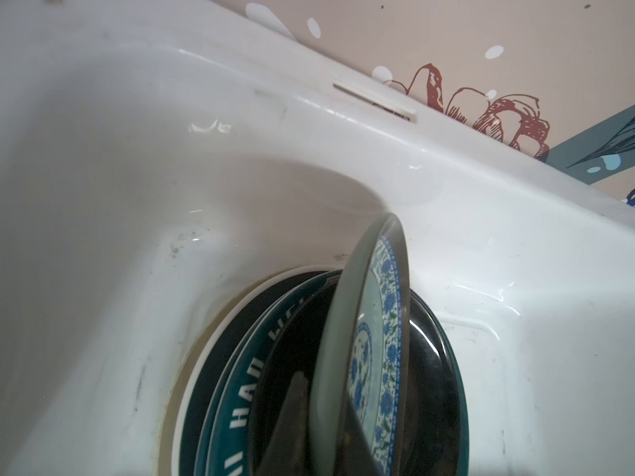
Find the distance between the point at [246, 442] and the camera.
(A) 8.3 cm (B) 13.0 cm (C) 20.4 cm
(B) 13.0 cm
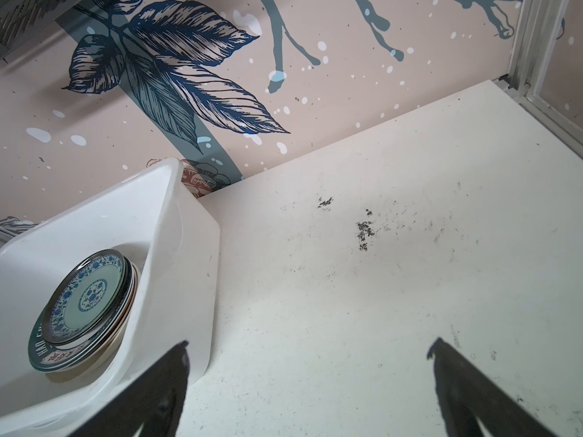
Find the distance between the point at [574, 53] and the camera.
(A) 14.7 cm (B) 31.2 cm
(B) 31.2 cm
